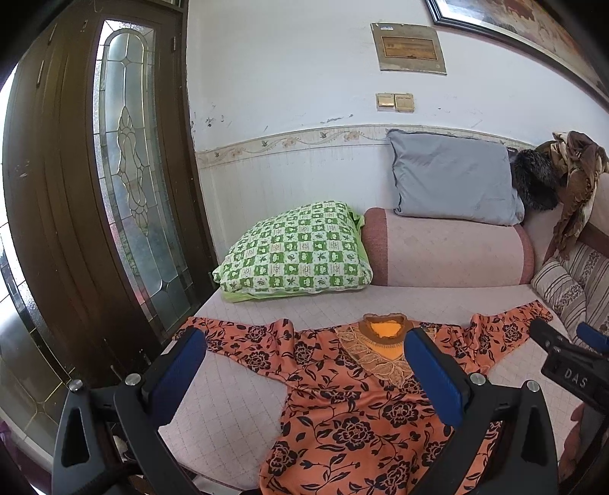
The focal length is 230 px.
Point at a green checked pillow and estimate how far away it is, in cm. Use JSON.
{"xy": [297, 255], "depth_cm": 79.5}
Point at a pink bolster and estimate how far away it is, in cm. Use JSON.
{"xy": [449, 248], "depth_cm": 78.4}
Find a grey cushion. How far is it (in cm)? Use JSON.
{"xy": [453, 179], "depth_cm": 80.0}
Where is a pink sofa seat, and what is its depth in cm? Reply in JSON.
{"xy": [236, 388], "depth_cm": 47.7}
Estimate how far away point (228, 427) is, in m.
0.382
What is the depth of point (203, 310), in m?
0.808
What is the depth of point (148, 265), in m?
0.857
